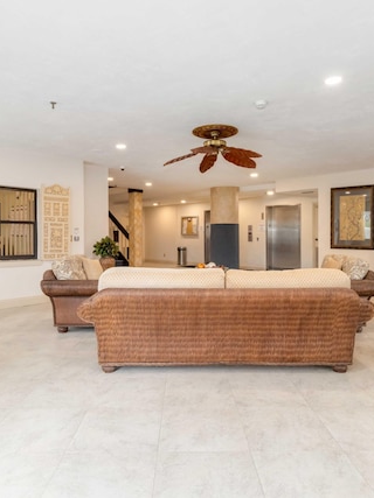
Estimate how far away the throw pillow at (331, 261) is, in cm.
506.8
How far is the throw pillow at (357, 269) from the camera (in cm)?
439.5
